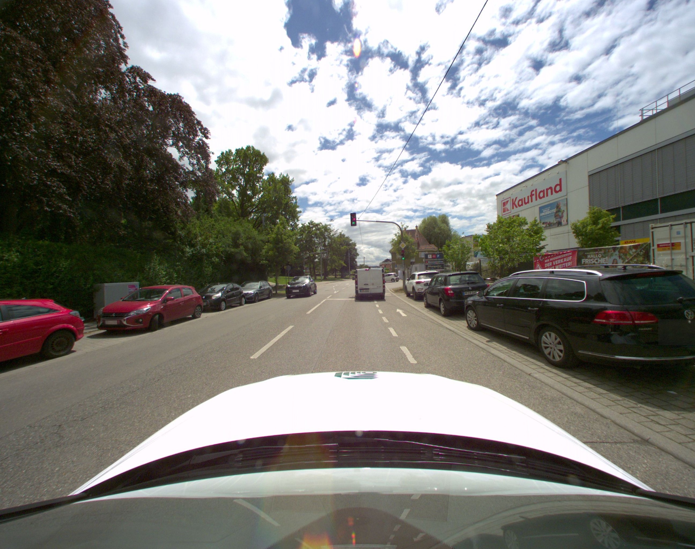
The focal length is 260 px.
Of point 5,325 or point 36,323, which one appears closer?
point 5,325

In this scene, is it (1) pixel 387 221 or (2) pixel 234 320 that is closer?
(2) pixel 234 320

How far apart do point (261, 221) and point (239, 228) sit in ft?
33.4

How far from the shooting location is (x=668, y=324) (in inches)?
126

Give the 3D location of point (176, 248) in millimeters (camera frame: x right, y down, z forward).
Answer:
(-11434, -1600, 16865)

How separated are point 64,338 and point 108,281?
6.67m

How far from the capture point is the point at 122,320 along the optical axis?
821 centimetres

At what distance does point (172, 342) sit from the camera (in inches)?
264

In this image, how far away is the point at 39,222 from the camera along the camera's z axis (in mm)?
17735

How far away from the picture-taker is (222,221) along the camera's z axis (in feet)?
83.5

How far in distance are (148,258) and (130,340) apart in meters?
9.29

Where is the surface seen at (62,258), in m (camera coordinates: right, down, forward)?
(-11.26, -0.54, 10.11)

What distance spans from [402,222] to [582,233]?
40.8 feet

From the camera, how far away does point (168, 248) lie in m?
16.5

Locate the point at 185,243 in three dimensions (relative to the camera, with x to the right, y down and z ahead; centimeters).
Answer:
(-1127, -196, 1761)

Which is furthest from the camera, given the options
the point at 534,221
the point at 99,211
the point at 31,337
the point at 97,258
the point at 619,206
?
the point at 534,221

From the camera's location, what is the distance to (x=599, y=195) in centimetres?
2203

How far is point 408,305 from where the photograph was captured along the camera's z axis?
1258 centimetres

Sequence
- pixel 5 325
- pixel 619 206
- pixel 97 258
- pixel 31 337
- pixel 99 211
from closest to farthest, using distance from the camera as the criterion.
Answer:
1. pixel 5 325
2. pixel 31 337
3. pixel 97 258
4. pixel 99 211
5. pixel 619 206

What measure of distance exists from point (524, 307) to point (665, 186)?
2298 cm

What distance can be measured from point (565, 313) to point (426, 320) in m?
4.82

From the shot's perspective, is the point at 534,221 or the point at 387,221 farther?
the point at 534,221

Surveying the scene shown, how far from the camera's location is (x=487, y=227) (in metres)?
26.1
